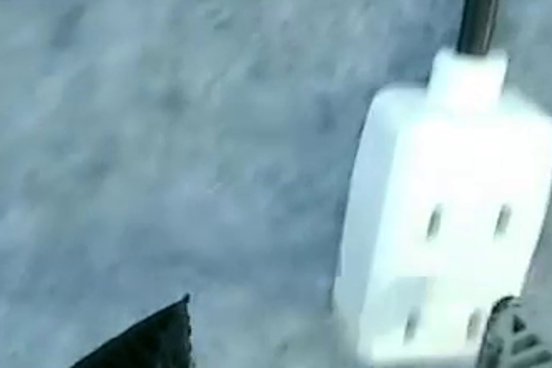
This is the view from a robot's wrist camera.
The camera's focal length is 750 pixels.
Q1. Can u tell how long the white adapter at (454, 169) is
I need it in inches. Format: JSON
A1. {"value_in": 2.3}

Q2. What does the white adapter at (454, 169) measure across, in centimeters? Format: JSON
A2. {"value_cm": 3.4}

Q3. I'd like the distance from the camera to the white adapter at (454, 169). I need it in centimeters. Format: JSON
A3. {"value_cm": 12.4}

